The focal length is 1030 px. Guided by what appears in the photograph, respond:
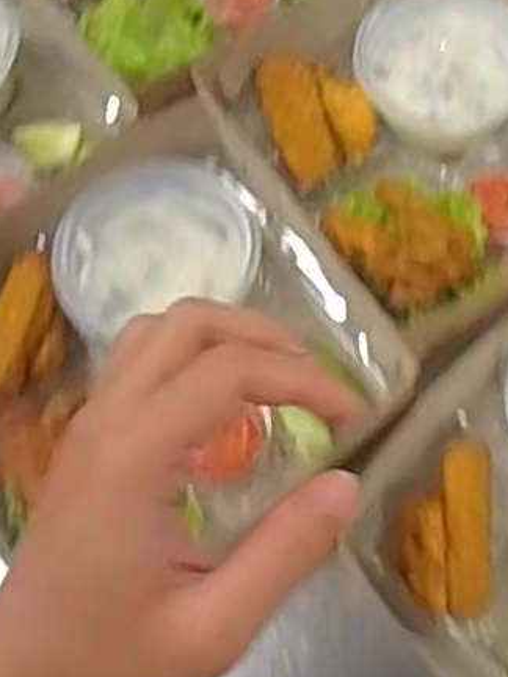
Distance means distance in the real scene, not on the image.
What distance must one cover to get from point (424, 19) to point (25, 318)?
0.946 ft

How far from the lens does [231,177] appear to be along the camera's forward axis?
570 mm

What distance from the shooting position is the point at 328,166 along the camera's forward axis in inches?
23.03

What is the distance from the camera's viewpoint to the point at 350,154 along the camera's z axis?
23.24 inches

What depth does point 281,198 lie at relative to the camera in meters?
0.562

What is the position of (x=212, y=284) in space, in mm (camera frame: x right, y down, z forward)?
(-21, -29, 540)

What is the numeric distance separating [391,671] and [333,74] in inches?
13.02

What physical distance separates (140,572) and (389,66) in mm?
381

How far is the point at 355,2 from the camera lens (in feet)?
1.966

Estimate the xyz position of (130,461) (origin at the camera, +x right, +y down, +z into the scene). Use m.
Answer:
(-0.034, 0.034, 0.302)

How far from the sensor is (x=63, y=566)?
1.017 feet

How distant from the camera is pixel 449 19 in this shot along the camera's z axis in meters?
0.601

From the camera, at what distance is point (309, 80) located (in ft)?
1.947

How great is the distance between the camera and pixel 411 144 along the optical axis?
1.921 ft

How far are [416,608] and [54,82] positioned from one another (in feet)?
1.296

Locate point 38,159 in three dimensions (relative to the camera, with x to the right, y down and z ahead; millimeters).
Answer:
(-127, -108, 623)
